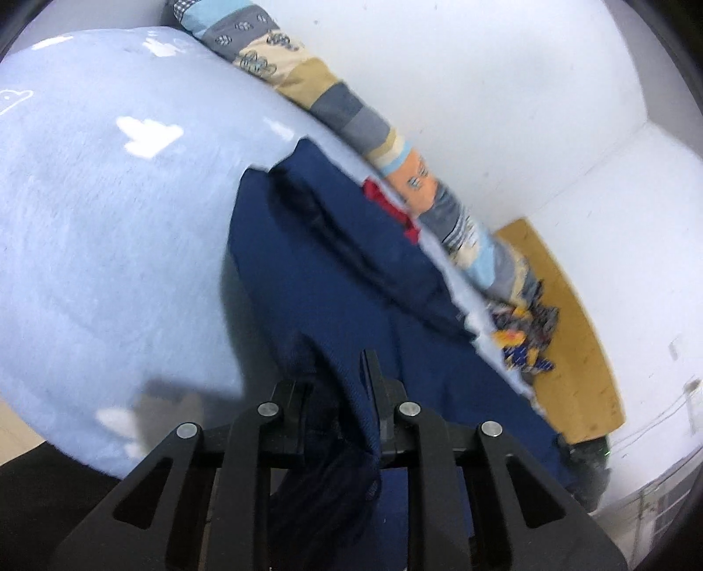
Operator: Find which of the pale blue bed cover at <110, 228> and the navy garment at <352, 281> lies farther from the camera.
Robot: The navy garment
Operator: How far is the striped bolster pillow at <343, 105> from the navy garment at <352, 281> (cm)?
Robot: About 57.0 cm
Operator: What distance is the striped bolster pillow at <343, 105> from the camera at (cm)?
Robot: About 62.4 cm
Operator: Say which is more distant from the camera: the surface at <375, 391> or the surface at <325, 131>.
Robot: The surface at <325, 131>
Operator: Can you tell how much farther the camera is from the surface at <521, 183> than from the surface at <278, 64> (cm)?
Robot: About 67.9 cm
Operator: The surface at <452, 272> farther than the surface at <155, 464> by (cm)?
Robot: About 76.5 cm
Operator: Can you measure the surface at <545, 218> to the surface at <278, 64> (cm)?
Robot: About 159.7 cm
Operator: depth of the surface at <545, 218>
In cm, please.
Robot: About 125.2 cm
